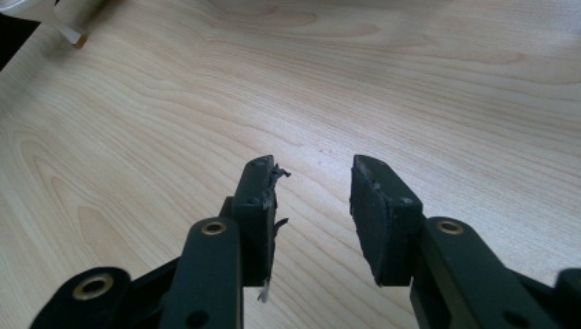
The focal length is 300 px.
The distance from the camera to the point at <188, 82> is 25 cm.
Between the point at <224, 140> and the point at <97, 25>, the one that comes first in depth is the point at <224, 140>.
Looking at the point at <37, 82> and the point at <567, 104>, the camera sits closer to the point at <567, 104>.
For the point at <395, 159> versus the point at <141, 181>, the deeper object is the point at <141, 181>.
